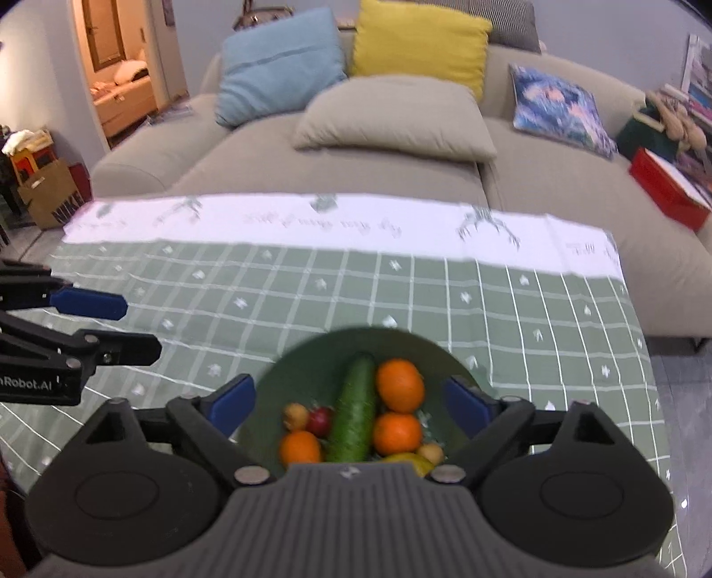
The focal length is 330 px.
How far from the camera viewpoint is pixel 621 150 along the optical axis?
76.9 cm

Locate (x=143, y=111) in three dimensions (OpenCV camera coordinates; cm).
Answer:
(-225.6, -202.6, 262.7)

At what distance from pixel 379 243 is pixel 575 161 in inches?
24.97

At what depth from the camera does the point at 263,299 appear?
41.8 cm

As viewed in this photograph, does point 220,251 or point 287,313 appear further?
point 220,251

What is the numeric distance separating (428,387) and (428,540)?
260mm

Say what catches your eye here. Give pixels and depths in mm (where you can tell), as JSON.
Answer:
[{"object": "red box", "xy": [667, 186]}, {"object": "beige sofa", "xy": [356, 168], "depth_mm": 631}, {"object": "small red fruit", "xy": [320, 422], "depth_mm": 283}, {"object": "tablecloth", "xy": [311, 285], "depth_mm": 432}, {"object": "dark green bowl", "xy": [306, 368], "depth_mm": 287}, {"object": "cucumber", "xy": [353, 413], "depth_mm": 262}]

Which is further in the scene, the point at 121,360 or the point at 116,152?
the point at 116,152

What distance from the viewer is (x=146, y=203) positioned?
624 mm

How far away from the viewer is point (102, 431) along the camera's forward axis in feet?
0.202

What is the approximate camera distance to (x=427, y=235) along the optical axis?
49.3 cm

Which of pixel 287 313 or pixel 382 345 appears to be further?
pixel 287 313

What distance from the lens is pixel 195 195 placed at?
63.4cm

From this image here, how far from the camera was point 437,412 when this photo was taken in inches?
11.45

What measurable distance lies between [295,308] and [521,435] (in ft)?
1.167

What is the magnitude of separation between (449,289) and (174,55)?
9.580 feet

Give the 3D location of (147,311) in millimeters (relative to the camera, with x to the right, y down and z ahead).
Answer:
(-292, 16, 412)

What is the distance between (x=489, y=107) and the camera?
0.919m
